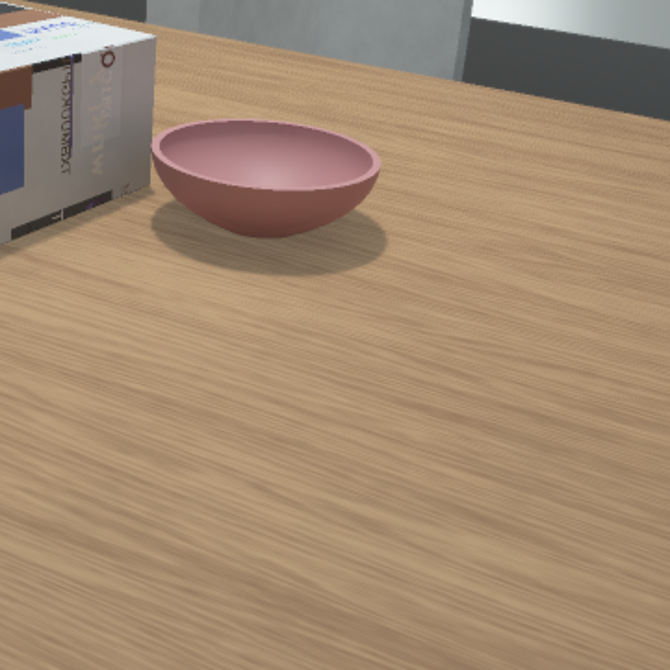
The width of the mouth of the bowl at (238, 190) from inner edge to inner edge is 101 millimetres.
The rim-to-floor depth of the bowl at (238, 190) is 33 millimetres.
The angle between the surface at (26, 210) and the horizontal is 90°.
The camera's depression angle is 26°.
